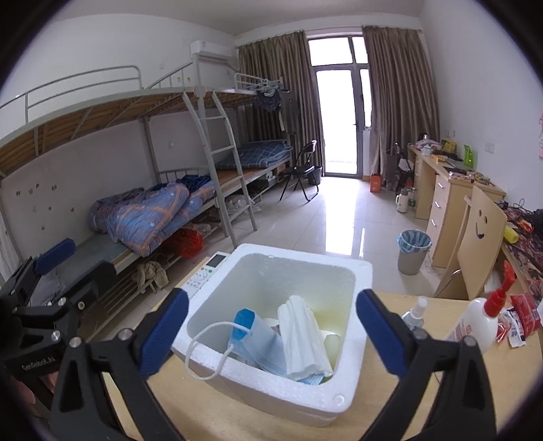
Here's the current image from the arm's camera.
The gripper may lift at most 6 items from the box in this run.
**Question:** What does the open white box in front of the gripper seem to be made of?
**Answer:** It seems to be made of white foam.

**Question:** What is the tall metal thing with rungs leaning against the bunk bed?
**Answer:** A ladder

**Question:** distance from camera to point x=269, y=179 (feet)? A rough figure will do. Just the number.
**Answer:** 10

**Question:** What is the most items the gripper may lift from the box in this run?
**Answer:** It may lift at most 6 items.

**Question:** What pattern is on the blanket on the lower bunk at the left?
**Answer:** The blanket has a plaid, checked pattern.

